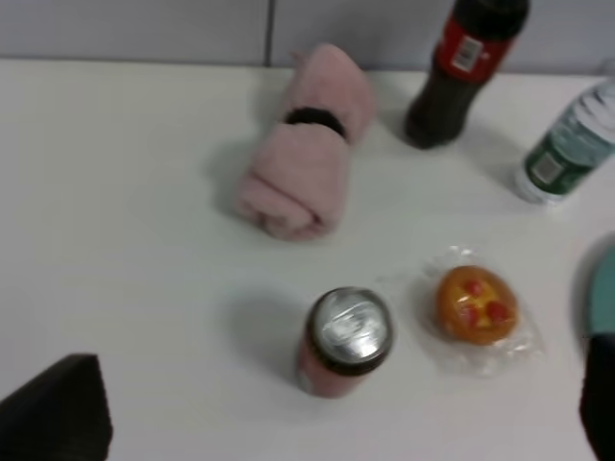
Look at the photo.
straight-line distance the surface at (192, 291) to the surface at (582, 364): 14 inches
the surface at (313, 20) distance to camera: 23 inches
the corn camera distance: no corn in view
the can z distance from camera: 15 inches
